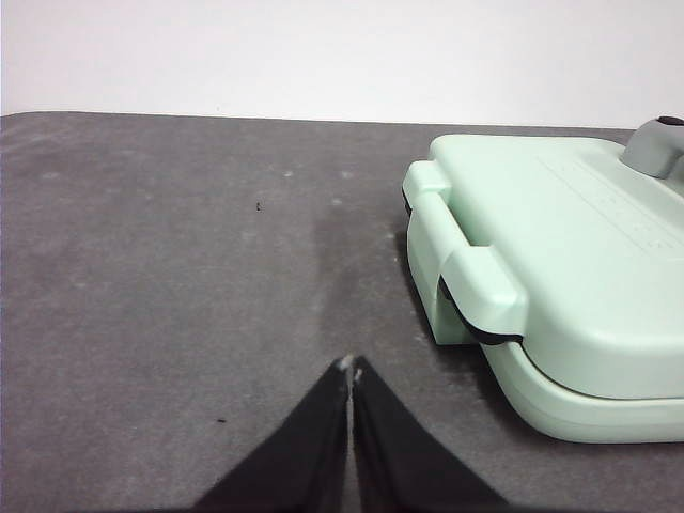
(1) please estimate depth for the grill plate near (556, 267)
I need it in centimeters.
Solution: 23.2 centimeters
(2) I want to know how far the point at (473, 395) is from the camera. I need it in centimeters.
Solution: 27.7 centimeters
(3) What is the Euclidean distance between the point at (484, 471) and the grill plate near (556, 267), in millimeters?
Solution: 105 millimeters
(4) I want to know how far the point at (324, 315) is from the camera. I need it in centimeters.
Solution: 32.7 centimeters
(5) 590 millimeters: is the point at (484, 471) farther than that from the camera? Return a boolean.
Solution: false
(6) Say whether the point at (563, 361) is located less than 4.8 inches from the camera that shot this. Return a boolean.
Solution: false
